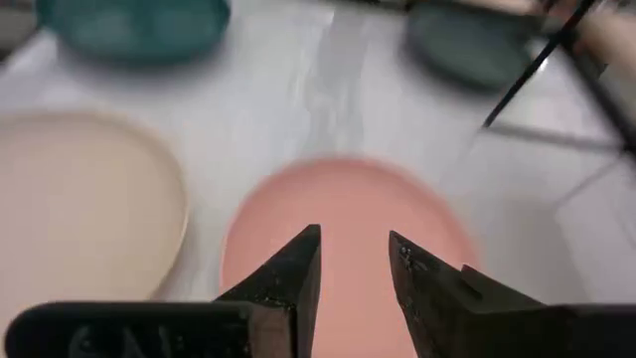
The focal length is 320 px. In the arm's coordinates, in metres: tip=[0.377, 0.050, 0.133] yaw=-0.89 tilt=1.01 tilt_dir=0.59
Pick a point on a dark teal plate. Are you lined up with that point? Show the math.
Dark teal plate: at (129, 31)
Spot straight below the gripper: (305, 328)
Offset right in the image ≈ -0.211 m
Offset up in the image ≈ 0.299 m
Image right, in the arm's axes = (cos(yaw), sin(yaw)) = (cos(-0.89), sin(-0.89)) = (0.629, -0.777)
Image up, in the arm's axes = (-sin(yaw), cos(yaw)) = (0.777, 0.629)
Move = offset right × image right + offset up × image up = -0.211 × (0.629, -0.777) + 0.299 × (0.777, 0.629) = (0.100, 0.352) m
Target = tip + move = (0.377, 0.050) + (0.100, 0.352) = (0.477, 0.402) m
Distance to move = √(0.100² + 0.352²) = 0.366 m
Lined up (within 0.02 m)? 0.366 ≥ 0.02, so no
